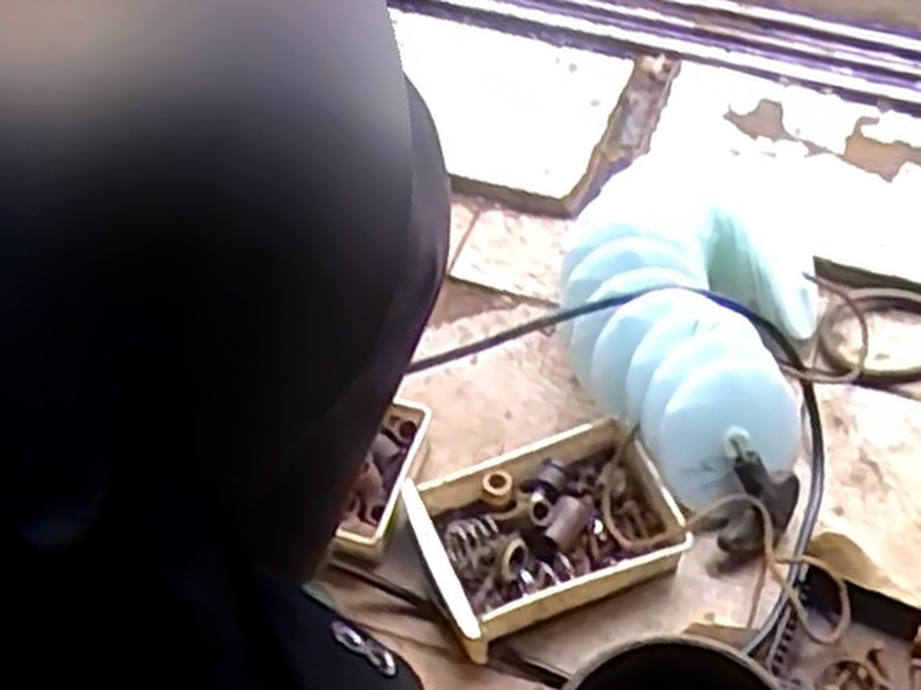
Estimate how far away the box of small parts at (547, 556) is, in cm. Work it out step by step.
Edge pixels: (427, 581), (657, 473)
Actual size ≈ 17.7 cm
Apparent size = √((657 - 427)² + (581 - 473)²) = 254 px
Focal length ≈ 1120 px
Distance from the camera = focal length · actual size / apparent size = 1120 · 17.7 / 254 = 78.0 cm
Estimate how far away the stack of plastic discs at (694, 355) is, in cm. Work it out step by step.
Edge pixels: (593, 245), (777, 476)
Actual size ≈ 21.5 cm
Apparent size = √((777 - 593)² + (476 - 245)²) = 295 px
Distance from the camera = focal length · actual size / apparent size = 1120 · 21.5 / 295 = 81.6 cm
